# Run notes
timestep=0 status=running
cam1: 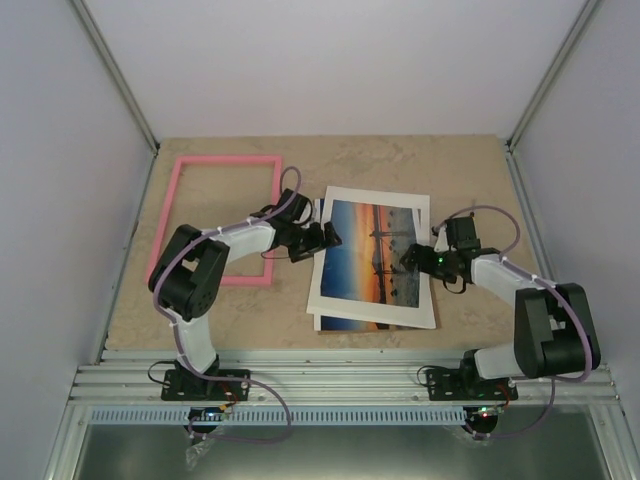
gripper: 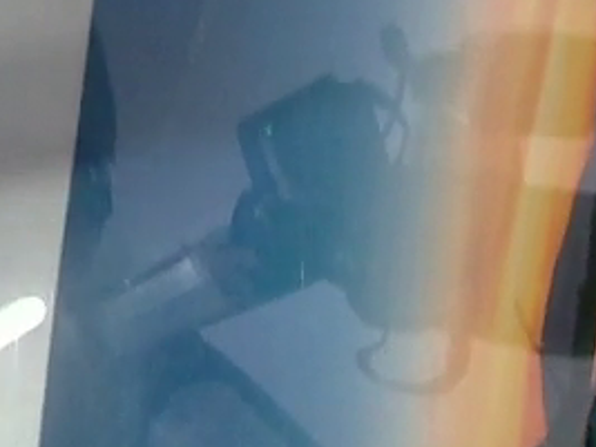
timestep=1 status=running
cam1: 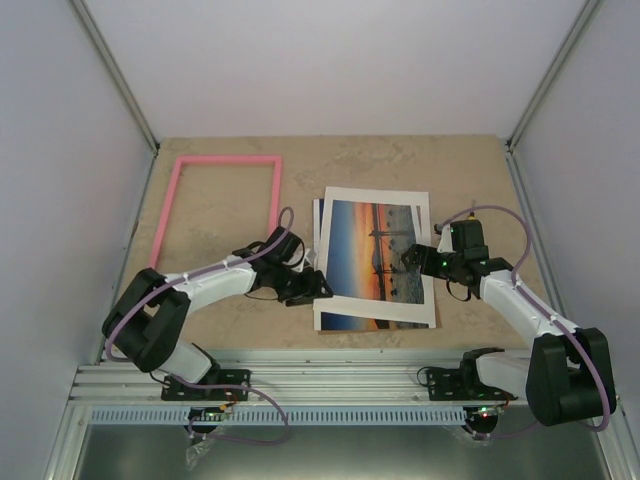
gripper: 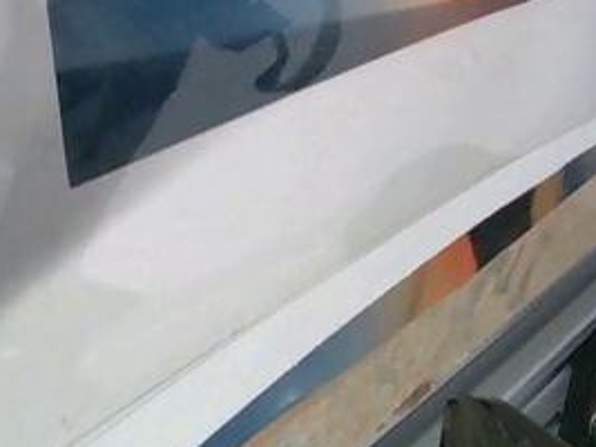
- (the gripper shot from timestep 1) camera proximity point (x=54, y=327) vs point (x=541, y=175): point (x=54, y=327)
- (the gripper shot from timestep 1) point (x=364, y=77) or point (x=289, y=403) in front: point (x=364, y=77)
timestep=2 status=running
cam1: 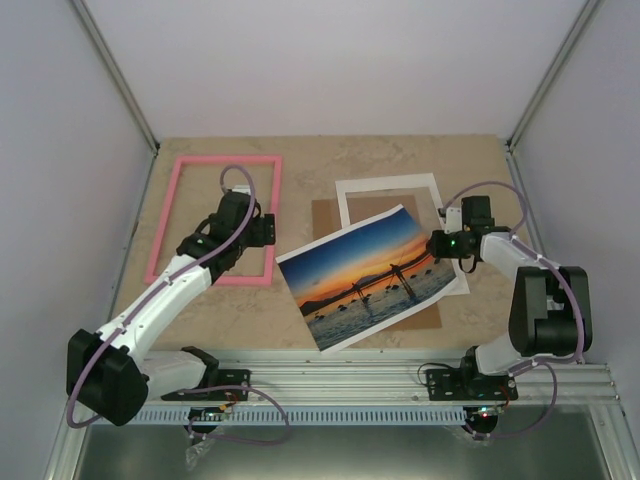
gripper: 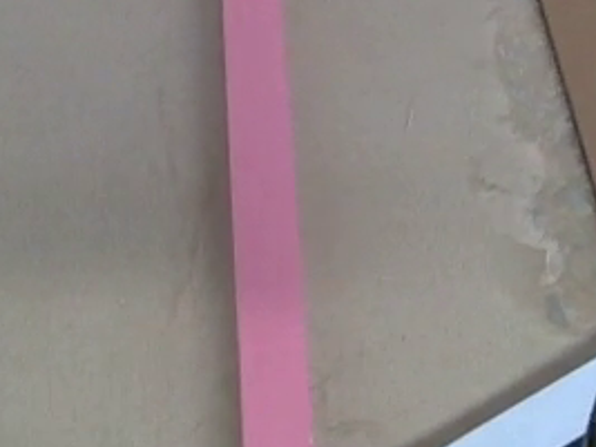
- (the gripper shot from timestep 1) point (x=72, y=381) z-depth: 13.8 centimetres
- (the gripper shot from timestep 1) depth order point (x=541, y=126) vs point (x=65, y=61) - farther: point (x=541, y=126)
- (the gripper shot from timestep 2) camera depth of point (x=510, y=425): 27.9 centimetres
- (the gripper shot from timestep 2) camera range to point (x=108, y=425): 26.5 centimetres
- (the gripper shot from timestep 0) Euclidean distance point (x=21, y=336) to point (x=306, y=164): 5.0 centimetres
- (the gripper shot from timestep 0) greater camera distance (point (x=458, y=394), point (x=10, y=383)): point (x=458, y=394)
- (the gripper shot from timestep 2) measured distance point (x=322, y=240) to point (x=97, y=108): 8.9 centimetres
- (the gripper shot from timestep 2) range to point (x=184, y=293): 28.0 centimetres
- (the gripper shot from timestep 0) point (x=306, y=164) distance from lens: 13.2 centimetres
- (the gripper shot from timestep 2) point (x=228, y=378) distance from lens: 27.4 centimetres
